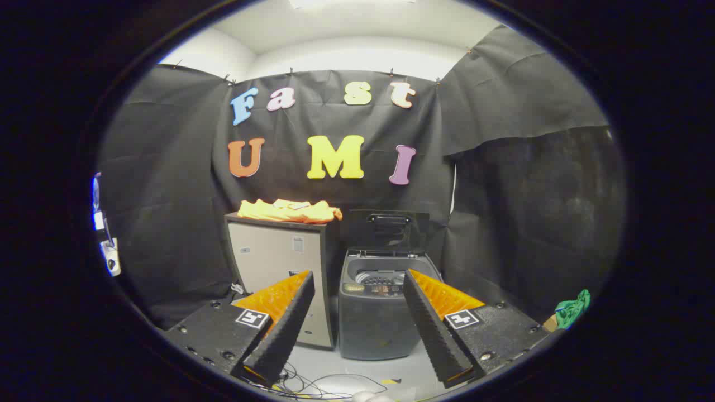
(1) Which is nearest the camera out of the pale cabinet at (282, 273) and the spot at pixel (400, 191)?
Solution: The pale cabinet at (282, 273)
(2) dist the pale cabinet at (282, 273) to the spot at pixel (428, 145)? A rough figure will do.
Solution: 114 cm
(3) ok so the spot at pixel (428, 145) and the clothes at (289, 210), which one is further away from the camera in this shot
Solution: The spot at pixel (428, 145)
